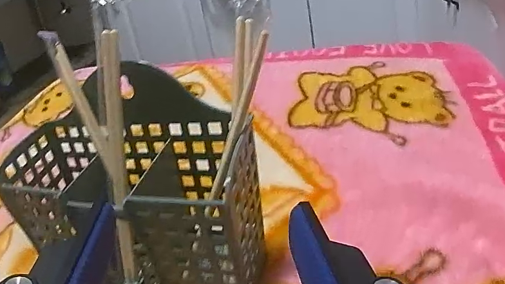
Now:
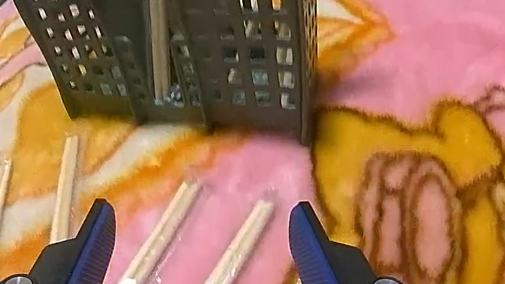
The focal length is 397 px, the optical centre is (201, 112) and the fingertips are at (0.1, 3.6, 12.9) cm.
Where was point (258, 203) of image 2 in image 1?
out of view
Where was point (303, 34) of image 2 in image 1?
[240, 246]
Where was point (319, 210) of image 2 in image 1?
out of view
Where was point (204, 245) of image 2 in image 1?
out of view
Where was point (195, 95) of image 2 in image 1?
[156, 283]
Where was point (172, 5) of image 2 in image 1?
[131, 226]
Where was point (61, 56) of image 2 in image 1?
[43, 240]
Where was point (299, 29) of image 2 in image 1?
[237, 244]
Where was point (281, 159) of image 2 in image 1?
out of view
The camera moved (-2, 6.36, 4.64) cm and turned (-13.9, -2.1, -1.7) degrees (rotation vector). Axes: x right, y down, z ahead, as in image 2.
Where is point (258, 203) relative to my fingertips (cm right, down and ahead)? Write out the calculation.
Same point in image 1: out of view, so can't triangulate
Depth ≈ 19.3 cm
Right of the camera = (x − centre x) × depth / focal length = (258 − 201) × 19.3 / 397 = 2.8 cm
Down from the camera = (y − centre y) × depth / focal length = (203 − 112) × 19.3 / 397 = 4.4 cm
From the fingertips = (right, down, depth) − fingertips = (2.8, 4.4, 19.3) − (0.1, 3.6, 12.9) = (2.7, 0.8, 6.4) cm
Is that point where the fingertips would close? no
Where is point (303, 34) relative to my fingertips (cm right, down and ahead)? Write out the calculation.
Same point in image 1: (240, 246)
Lens distortion: too large to triangulate
Depth ≈ 18.0 cm
Right of the camera ≈ 4.8 cm
Down from the camera ≈ -3.7 cm
From the fingertips = (right, down, depth) − fingertips = (4.8, -3.7, 18.0) − (0.1, 3.6, 12.9) = (4.7, -7.3, 5.1) cm
Is that point where the fingertips would close? no
